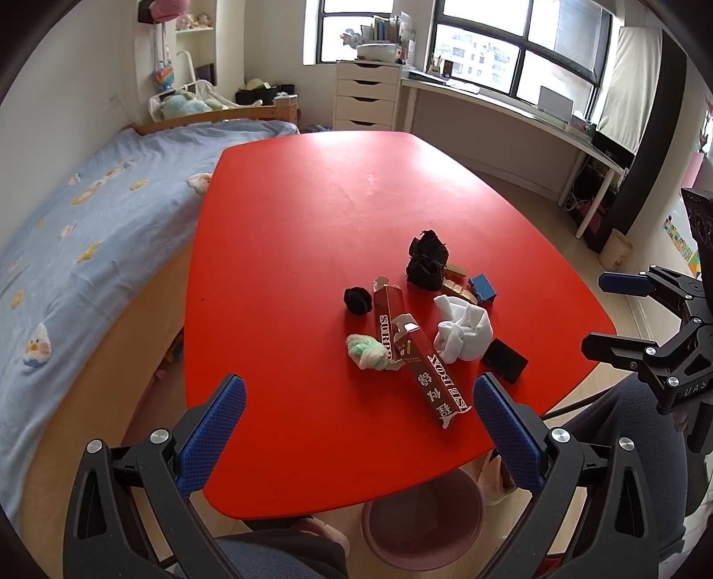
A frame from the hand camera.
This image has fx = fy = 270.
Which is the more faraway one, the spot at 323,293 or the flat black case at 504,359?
My answer is the spot at 323,293.

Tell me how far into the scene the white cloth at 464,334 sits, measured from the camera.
The depth is 20.1 centimeters.

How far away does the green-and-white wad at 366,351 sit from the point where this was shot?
About 20.7 centimeters from the camera.

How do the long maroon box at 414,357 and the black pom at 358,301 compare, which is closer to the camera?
Looks like the long maroon box.

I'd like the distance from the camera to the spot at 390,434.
Approximately 18.4 centimeters.

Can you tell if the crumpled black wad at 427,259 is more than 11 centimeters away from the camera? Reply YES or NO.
YES

